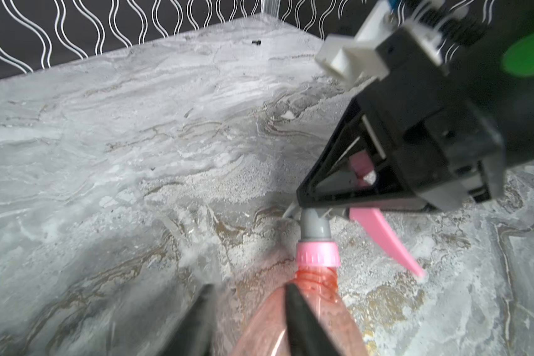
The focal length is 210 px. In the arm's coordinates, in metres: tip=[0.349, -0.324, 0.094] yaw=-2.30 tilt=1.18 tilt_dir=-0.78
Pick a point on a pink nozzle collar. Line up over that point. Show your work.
Pink nozzle collar: at (315, 254)
Going straight down, the gripper lands at: (239, 325)
Offset right in the picture ≈ 0.049 m
Offset up in the picture ≈ 0.035 m
Picture right, in the arm's axes = (cos(yaw), sin(yaw)) = (cos(-2.30), sin(-2.30)) = (-0.666, -0.746)
Picture up, in the arm's axes = (-sin(yaw), cos(yaw)) = (0.746, -0.666)
Move = offset right × picture right + offset up × picture up = 0.049 × (-0.666, -0.746) + 0.035 × (0.746, -0.666) = (-0.007, -0.060) m
New position = tip + move = (0.349, -0.324) + (-0.007, -0.060) = (0.342, -0.384) m
Length of the move = √((-0.007)² + (-0.060)²) = 0.060 m
Lined up before the move (within 0.02 m)? 0.060 ≥ 0.02, so no
